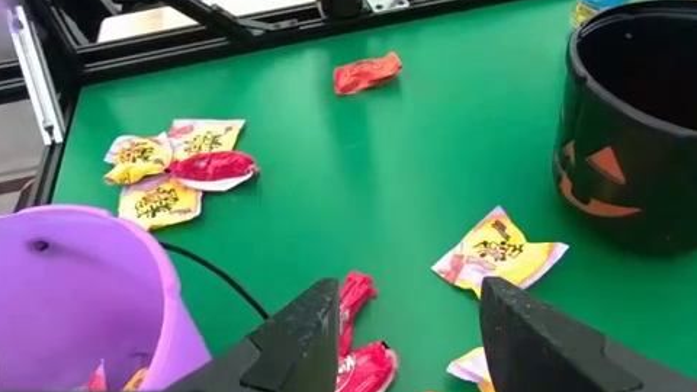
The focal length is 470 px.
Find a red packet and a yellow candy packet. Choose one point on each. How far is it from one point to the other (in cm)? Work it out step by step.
Red packet: at (362, 74), depth ~ 53.7 cm
Yellow candy packet: at (494, 253), depth ~ 36.2 cm
Difference across the image ~ 21.7 cm
Depth difference = 53.7 - 36.2 = 17.5 cm
Total distance = sqrt(difference across the image**2 + depth difference**2) = sqrt(21.7**2 + 17.5**2) = 27.9 cm
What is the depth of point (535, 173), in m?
0.441
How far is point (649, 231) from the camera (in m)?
0.339
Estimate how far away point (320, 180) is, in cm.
45.5
